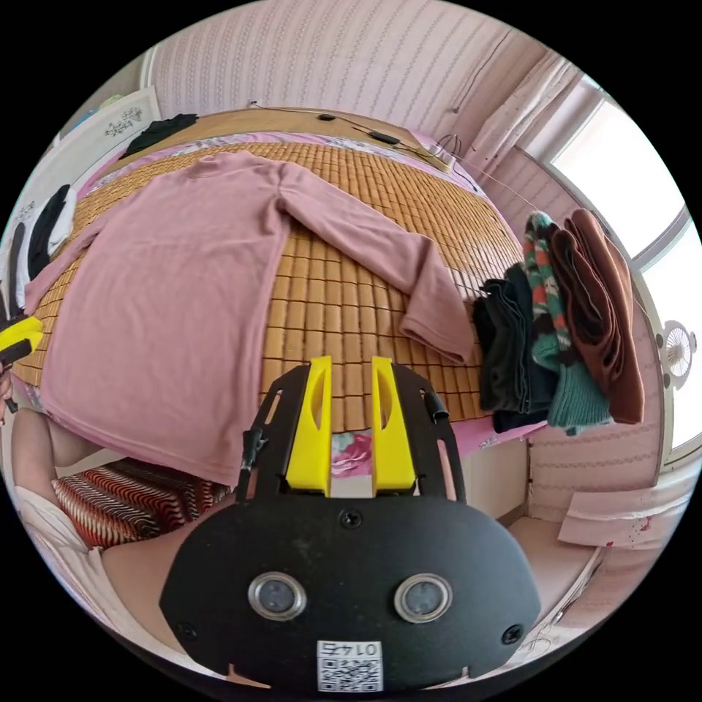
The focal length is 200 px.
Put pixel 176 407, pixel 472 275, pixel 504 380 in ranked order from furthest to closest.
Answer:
pixel 472 275 > pixel 504 380 > pixel 176 407

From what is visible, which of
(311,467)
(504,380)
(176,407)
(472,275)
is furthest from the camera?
(472,275)

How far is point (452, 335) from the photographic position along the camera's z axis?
0.273m

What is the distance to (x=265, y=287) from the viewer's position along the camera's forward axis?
24.3 centimetres

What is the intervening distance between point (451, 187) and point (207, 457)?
961 millimetres

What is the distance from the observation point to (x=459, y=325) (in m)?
0.279

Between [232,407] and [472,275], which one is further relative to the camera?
[472,275]

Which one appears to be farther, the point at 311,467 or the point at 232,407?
the point at 232,407

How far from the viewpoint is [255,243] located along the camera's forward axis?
25.5 cm

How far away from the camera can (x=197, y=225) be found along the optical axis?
0.250 metres

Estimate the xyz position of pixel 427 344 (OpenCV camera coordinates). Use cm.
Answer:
(10.9, -1.8, 27.5)

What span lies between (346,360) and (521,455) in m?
1.381

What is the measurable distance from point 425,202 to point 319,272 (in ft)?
1.329

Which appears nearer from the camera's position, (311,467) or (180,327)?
(311,467)

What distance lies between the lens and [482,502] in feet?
2.533

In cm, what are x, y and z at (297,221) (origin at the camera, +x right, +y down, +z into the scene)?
(-9.0, -23.3, 30.1)

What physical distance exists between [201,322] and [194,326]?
0.42 inches

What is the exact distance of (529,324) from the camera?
21.7 cm

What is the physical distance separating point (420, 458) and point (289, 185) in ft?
1.560

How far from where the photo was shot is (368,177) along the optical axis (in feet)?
1.366

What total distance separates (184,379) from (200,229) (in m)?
0.255

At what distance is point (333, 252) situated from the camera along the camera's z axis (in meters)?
0.296

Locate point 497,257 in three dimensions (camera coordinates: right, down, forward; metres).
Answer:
(0.410, -0.274, 0.442)
